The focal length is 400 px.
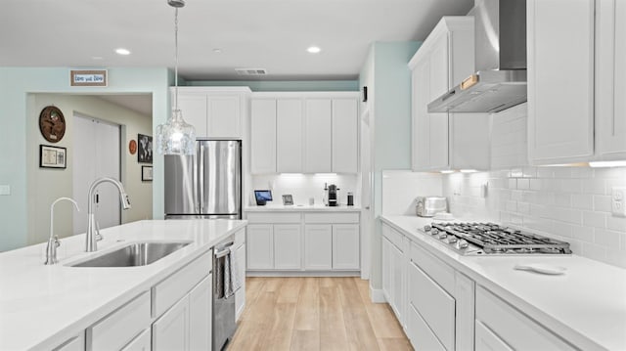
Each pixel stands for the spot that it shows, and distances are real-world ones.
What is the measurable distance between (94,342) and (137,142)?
25.2 feet

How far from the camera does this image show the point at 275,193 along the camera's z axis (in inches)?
231

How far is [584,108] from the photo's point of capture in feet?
4.83

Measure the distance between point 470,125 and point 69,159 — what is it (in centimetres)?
580

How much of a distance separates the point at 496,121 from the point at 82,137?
627cm

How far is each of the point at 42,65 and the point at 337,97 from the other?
12.4 feet

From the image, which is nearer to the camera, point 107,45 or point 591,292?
point 591,292

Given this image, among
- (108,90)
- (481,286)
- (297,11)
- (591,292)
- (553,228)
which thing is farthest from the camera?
(108,90)

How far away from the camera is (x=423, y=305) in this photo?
2572mm

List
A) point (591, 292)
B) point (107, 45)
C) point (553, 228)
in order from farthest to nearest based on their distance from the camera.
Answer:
point (107, 45) → point (553, 228) → point (591, 292)

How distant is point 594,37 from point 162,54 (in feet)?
14.1

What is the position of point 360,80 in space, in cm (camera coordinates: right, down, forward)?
(64, -129, 540)

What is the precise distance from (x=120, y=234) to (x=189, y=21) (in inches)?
80.2

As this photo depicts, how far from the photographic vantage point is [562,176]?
2.13m

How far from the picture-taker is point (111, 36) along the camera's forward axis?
4.04 m

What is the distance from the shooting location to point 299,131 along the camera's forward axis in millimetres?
5473

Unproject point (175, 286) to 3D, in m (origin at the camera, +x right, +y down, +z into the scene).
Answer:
(-0.67, 0.55, 1.95)

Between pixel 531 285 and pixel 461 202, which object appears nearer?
pixel 531 285

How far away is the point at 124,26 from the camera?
3.78 metres

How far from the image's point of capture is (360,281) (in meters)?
5.07

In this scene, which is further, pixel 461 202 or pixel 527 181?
pixel 461 202

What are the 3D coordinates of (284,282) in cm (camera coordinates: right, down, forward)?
(-37, 135, 505)

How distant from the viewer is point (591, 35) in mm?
1447
